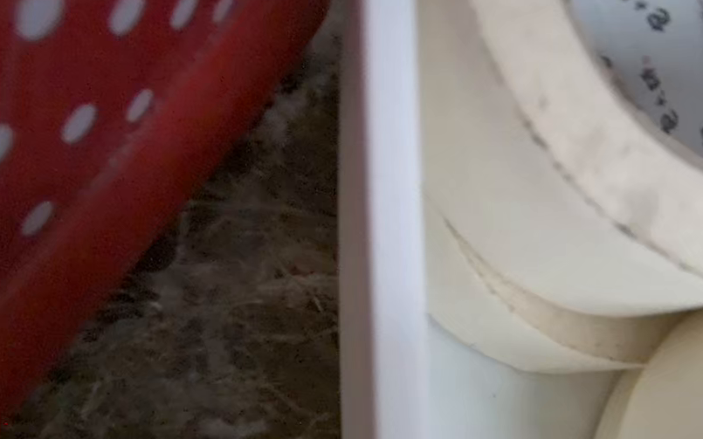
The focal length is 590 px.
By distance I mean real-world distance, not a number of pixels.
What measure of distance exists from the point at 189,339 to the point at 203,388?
0.011 metres

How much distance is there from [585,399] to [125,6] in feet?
0.425

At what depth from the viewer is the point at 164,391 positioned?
0.452ft

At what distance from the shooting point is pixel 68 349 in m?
0.136

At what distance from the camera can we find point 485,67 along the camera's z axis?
0.299 ft

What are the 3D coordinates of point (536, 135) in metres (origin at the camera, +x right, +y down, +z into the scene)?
(0.028, -0.011, 0.089)

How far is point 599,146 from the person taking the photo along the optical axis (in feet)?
0.299

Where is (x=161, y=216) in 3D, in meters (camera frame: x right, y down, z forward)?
(-0.039, 0.001, 0.130)

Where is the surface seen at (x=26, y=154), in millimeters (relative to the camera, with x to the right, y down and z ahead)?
(-41, -7, 84)

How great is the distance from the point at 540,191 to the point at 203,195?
0.089 meters

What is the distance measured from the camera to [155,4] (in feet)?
0.300

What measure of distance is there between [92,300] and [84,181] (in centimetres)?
2.7

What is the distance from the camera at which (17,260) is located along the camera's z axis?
10.0 cm

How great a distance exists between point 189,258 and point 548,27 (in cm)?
9.6

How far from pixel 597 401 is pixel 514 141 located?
8.8 centimetres

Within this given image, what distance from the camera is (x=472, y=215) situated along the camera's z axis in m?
0.108

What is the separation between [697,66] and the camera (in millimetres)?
141

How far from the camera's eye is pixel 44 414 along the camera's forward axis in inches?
5.16
